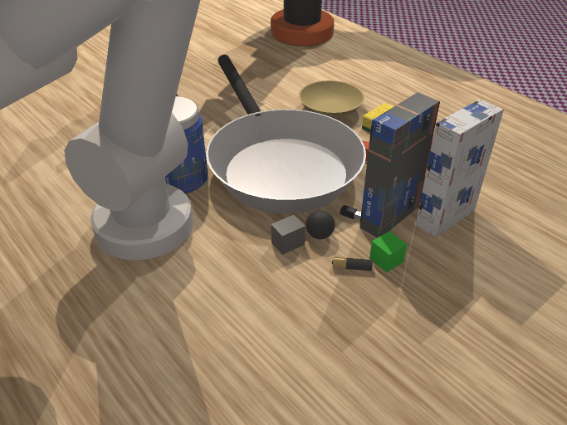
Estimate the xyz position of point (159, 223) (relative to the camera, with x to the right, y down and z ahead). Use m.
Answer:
(-0.161, 0.015, 0.743)

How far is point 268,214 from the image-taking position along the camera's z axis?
2.658 ft

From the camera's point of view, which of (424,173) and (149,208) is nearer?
(149,208)

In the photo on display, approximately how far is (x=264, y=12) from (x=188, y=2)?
0.917 m

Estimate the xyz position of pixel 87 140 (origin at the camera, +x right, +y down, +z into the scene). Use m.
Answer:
(-0.218, -0.080, 0.640)

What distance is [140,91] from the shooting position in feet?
1.913

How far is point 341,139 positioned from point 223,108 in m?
0.249

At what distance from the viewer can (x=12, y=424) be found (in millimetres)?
566

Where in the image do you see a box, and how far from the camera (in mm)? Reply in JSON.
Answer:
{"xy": [457, 166], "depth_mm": 702}

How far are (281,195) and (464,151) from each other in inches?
10.76

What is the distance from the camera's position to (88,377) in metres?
0.607

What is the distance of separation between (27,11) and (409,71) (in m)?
0.815

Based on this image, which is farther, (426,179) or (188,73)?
(188,73)

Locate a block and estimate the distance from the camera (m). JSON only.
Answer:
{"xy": [288, 234], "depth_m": 0.731}

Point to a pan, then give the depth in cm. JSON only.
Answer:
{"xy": [283, 154], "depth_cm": 91.7}

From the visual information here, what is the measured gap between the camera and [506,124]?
3.266 feet

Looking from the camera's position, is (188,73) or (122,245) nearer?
(122,245)

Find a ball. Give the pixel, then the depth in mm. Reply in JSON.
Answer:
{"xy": [320, 224], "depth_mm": 743}

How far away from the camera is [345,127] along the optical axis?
2.974ft

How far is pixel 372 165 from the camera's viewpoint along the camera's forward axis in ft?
2.334

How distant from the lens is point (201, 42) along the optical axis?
4.107 feet
